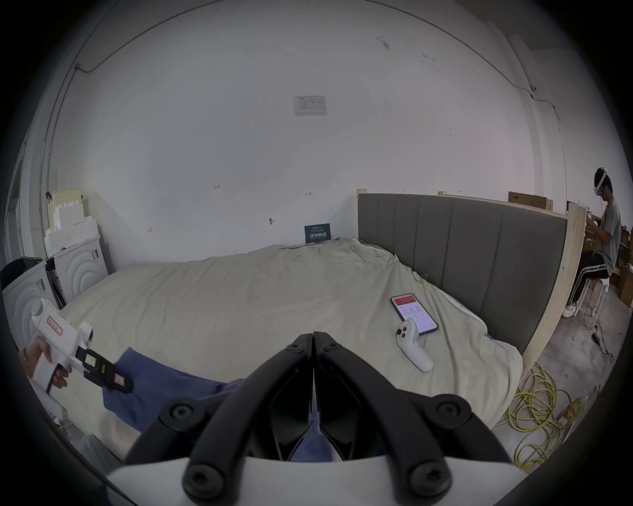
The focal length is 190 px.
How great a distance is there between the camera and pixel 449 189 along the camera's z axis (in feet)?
4.520

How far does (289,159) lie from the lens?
1.119 meters

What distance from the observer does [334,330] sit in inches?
17.30

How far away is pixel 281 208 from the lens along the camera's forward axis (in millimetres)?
1204

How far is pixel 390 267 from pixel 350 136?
3.195 feet

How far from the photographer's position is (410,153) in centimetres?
122.9

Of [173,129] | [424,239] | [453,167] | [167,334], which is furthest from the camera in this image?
[453,167]

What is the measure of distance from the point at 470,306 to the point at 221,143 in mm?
1491

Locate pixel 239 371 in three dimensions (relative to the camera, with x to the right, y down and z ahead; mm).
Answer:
(-167, 253, 331)

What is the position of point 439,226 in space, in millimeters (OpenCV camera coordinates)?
(365, -80, 479)

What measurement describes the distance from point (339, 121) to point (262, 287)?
1178mm

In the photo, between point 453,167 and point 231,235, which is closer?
point 231,235

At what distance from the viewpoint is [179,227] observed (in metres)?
1.102

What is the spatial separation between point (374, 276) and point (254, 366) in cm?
49.1

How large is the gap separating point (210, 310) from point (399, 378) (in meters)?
0.569

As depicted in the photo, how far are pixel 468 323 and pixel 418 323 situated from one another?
13.3 cm

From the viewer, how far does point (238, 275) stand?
0.807 m

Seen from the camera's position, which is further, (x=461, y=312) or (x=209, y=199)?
(x=209, y=199)

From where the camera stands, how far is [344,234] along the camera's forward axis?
4.357 feet

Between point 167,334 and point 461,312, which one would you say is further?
point 167,334

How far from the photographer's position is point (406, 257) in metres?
0.686

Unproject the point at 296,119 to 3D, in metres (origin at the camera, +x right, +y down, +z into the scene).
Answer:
(-0.136, -0.896, 1.039)

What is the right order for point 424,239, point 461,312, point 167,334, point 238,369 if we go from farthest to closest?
point 424,239 → point 167,334 → point 461,312 → point 238,369
